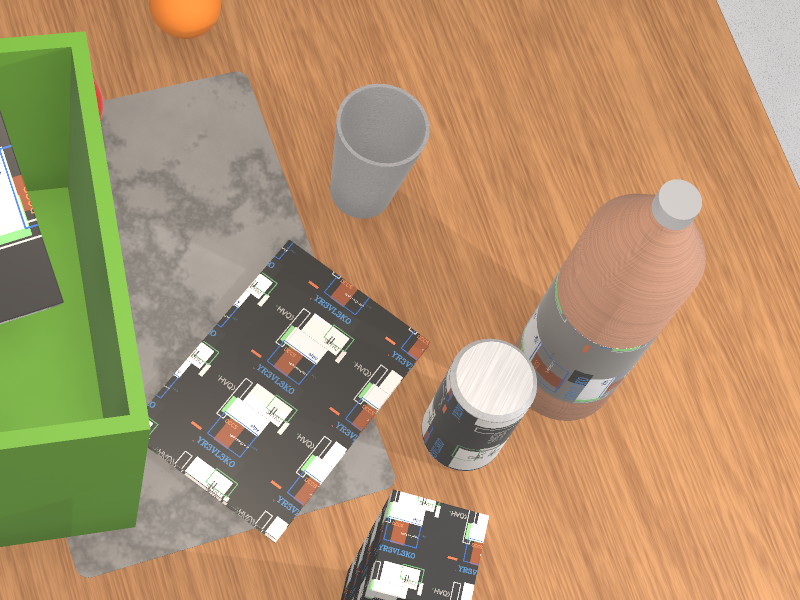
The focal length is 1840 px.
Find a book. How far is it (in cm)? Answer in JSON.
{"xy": [281, 389], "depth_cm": 143.9}
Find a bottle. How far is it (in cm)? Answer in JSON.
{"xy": [613, 298], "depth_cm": 127.6}
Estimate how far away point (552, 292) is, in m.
1.367
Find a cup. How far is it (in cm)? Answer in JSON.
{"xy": [376, 137], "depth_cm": 150.4}
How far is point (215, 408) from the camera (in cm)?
142.3
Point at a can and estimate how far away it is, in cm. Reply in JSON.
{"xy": [478, 404], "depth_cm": 134.1}
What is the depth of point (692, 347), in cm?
152.9
